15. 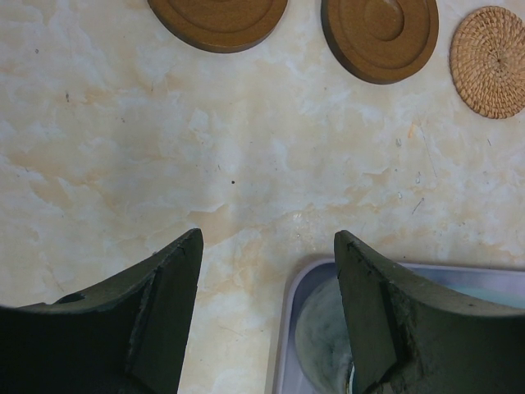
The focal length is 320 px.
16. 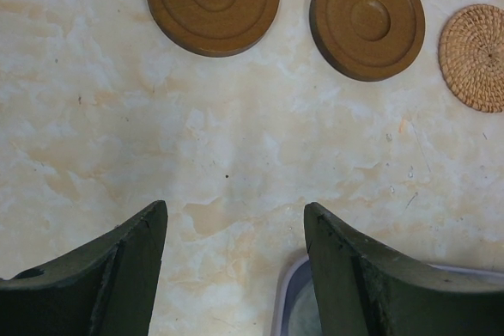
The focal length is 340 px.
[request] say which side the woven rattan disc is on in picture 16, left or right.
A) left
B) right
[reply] B
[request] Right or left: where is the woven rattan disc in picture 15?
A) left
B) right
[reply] B
